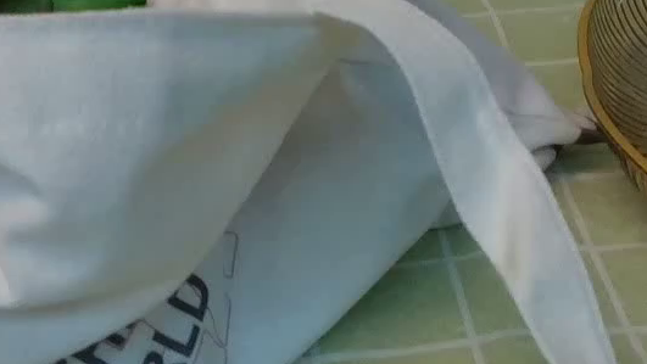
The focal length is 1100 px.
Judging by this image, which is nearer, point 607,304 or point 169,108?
point 169,108

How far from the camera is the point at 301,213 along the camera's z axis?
0.959ft

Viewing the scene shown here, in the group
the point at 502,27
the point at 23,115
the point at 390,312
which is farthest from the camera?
the point at 502,27

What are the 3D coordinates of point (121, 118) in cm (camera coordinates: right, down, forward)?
(-3.8, -1.2, 21.0)

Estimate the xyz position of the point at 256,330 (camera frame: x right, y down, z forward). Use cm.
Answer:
(-1.8, 4.0, 29.7)

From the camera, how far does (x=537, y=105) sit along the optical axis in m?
0.390

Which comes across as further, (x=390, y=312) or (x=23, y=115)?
(x=390, y=312)

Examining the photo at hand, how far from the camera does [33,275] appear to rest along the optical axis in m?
0.220

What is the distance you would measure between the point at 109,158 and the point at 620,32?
0.277 meters

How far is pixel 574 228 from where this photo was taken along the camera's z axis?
0.370 meters

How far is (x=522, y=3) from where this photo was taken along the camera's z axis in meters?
0.490

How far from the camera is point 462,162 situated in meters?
0.220

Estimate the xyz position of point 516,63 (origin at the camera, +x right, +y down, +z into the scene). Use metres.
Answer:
(0.067, -0.041, 0.390)

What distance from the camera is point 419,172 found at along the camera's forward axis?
0.302 metres

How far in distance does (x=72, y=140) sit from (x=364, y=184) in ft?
0.353

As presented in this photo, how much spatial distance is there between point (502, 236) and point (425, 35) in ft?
0.142

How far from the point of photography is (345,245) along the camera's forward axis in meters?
0.304

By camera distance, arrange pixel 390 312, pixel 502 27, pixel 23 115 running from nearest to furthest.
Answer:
pixel 23 115
pixel 390 312
pixel 502 27

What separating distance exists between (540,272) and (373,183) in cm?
8.8

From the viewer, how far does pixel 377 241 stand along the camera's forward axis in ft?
1.012

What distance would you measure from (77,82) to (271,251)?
10.0 centimetres

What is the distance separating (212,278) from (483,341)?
9.1 cm
